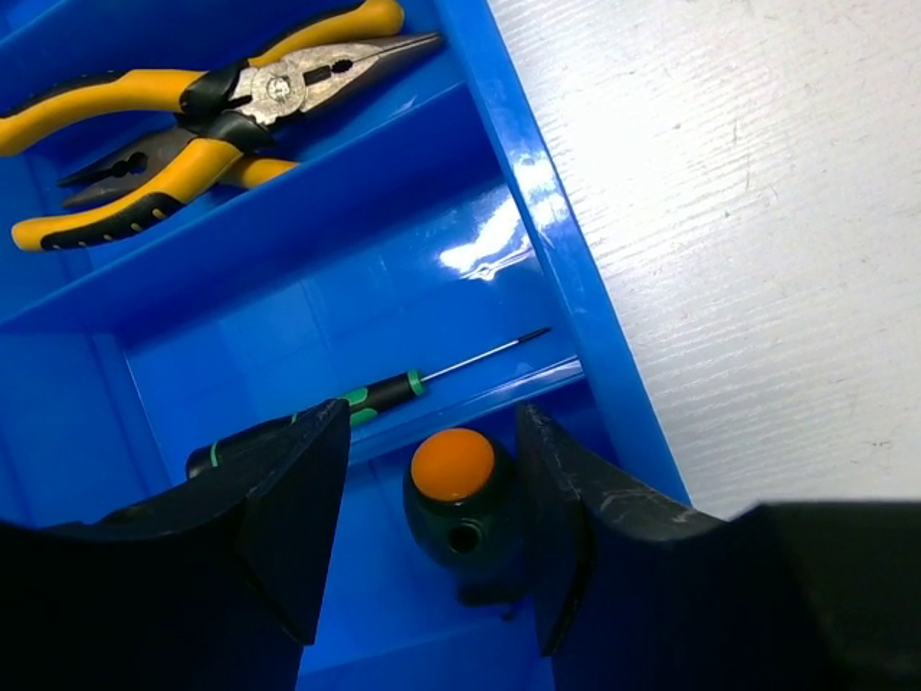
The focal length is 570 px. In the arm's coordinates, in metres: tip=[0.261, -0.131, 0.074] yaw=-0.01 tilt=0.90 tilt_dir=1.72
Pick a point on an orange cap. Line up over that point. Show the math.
Orange cap: pixel (455, 497)
Going straight down, the gripper lands at: (466, 397)
Error right in the image ≈ 0.007 m
Error up in the image ≈ -0.022 m
Image right, in the arm's axes = (cos(yaw), sin(yaw)) = (cos(-0.01), sin(-0.01)) = (1.000, -0.010)
Image up, in the arm's axes = (-sin(yaw), cos(yaw)) = (0.010, 1.000)
Move = error right * image right + error up * image up = 0.007 * (1.000, -0.010) + (-0.022) * (0.010, 1.000) = (0.007, -0.022) m
Target = tip + move = (0.261, -0.131) + (0.007, -0.022) = (0.268, -0.153) m
Length of the move = sqrt(0.007^2 + (-0.022)^2) = 0.023 m
Lined up before the move (within 0.02 m)? 0.023 >= 0.02, so no
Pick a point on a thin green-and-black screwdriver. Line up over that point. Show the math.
Thin green-and-black screwdriver: pixel (386, 393)
Going straight down, the gripper lands at: (466, 397)
Error right in the image ≈ -0.027 m
Error up in the image ≈ 0.001 m
Image right, in the arm's axes = (cos(yaw), sin(yaw)) = (cos(-0.01), sin(-0.01)) = (1.000, -0.010)
Image up, in the arm's axes = (-sin(yaw), cos(yaw)) = (0.010, 1.000)
Move = error right * image right + error up * image up = -0.027 * (1.000, -0.010) + 0.001 * (0.010, 1.000) = (-0.027, 0.001) m
Target = tip + move = (0.261, -0.131) + (-0.027, 0.001) = (0.234, -0.130) m
Length of the move = sqrt((-0.027)^2 + 0.001^2) = 0.027 m
Lined up before the move (within 0.02 m)? 0.027 >= 0.02, so no
